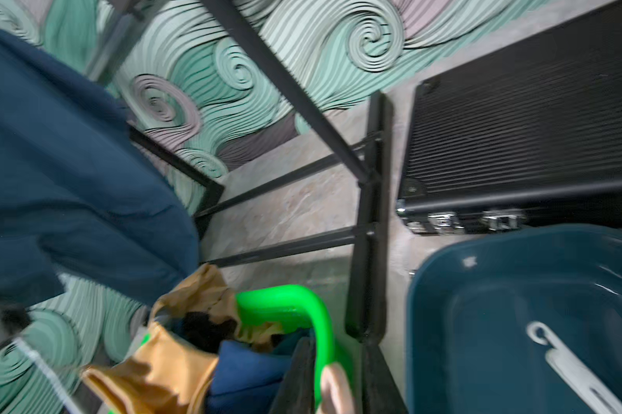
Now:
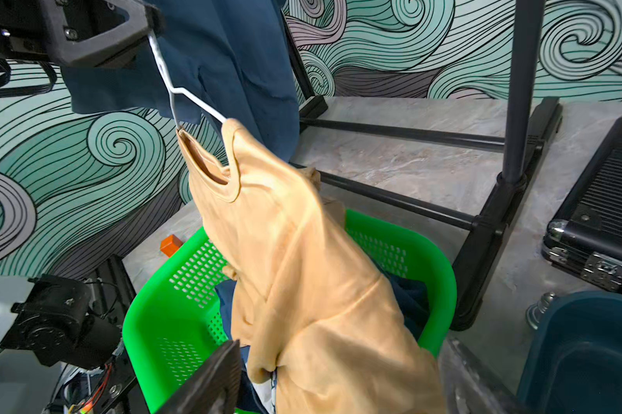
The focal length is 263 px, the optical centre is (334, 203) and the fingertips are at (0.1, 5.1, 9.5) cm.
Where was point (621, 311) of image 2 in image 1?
[460, 256]
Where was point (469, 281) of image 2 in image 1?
[363, 293]
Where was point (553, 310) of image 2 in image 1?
[414, 283]
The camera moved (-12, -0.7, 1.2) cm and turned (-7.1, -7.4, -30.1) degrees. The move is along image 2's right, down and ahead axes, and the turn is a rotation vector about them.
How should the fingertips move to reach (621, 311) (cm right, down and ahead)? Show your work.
In image 1: (460, 256)
Lens distortion: small
Corrected for the turn = (460, 256) rotated by (7.1, 7.4, 30.1) degrees = (460, 293)
Parallax in x = 460 - 621 = -161 px
Pixels from centre = 460 - 334 = 126 px
Depth = (focal length · move right - pixels from centre · move ahead) / parallax = (263 · (-12) - 126 · 1.2) / (-161) = (-3156 - 151.2) / (-161) = -3307.2 / (-161) = 20.5 cm
Right of the camera ≈ 22.5 cm
Down from the camera ≈ 8.0 cm
From the fingertips = (right, down, depth) - fingertips = (22.5, 8.0, 20.5) - (0.1, 5.1, 9.5) = (22.4, 2.9, 11.0) cm
Would closing now pinch that exact spot? no
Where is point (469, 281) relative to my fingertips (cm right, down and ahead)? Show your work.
In image 1: (363, 293)
Lens distortion: small
Corrected for the turn = (363, 293) rotated by (7.1, 7.4, 30.1) degrees = (355, 271)
Parallax in x = 355 - 469 = -114 px
Pixels from centre = 355 - 334 = 21 px
Depth = (focal length · move right - pixels from centre · move ahead) / parallax = (263 · (-12) - 21 · 1.2) / (-114) = (-3156 - 25.2) / (-114) = -3181.2 / (-114) = 27.9 cm
Right of the camera ≈ 14.3 cm
Down from the camera ≈ 7.7 cm
From the fingertips = (right, down, depth) - fingertips = (14.3, 7.7, 27.9) - (0.1, 5.1, 9.5) = (14.2, 2.6, 18.4) cm
Would closing now pinch that exact spot? no
